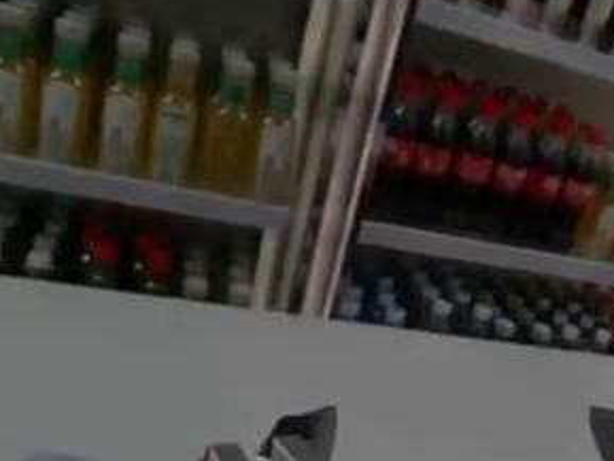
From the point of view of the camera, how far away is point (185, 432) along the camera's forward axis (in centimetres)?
40.9

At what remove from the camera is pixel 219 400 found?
0.45 m

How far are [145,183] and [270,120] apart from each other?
20.1cm

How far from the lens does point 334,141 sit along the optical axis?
993mm

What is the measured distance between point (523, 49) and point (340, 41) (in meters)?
0.31

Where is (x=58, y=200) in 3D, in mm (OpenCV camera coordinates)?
(-404, -48, 1250)

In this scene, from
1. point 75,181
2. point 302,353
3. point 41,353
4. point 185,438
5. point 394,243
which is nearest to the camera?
point 185,438

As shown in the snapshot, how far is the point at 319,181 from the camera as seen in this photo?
3.351ft

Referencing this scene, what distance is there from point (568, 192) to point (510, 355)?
26.58 inches

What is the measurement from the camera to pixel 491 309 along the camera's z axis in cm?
129.5

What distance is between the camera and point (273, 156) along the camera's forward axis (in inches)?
42.43

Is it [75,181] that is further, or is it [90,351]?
[75,181]

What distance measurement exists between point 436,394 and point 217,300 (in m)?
0.67

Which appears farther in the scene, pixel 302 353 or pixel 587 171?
pixel 587 171

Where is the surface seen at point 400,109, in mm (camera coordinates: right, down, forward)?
(149, -189, 1095)

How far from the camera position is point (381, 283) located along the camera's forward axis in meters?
1.29

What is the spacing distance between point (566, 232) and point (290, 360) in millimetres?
863

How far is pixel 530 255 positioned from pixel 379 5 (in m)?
0.52

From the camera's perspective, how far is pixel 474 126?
44.59 inches

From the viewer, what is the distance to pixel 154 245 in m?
1.14

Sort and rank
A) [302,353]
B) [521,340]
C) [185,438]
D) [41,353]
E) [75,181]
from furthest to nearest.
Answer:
[521,340], [75,181], [302,353], [41,353], [185,438]

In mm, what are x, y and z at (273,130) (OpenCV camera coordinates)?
(-45, -147, 1068)

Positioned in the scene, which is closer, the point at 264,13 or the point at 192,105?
the point at 192,105
